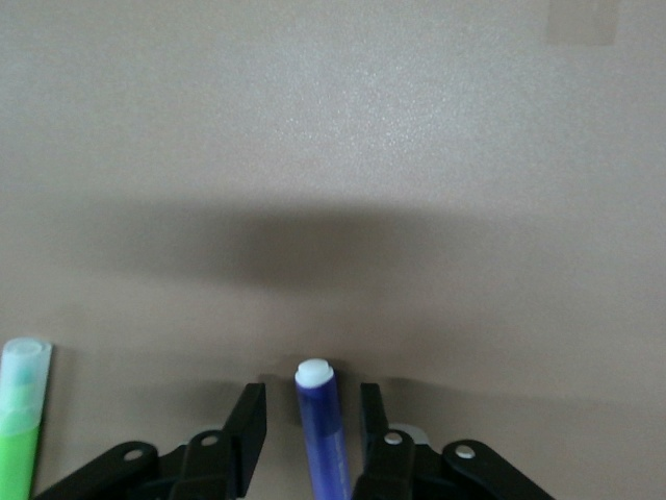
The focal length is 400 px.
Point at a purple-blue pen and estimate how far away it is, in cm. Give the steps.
Position in the image: (319, 427)
Endpoints: (304, 432), (342, 427)
Size in pixels = √((342 - 304)² + (432 - 427)²) = 38 px
True size ≈ 1.5 cm
Distance = focal length · true size / size in pixels = 400 · 1.5 / 38 = 15.8 cm
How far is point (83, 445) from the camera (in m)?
0.17
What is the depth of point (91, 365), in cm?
16.5
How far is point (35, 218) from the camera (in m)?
0.15
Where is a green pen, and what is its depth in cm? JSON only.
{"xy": [19, 417], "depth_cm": 16.3}
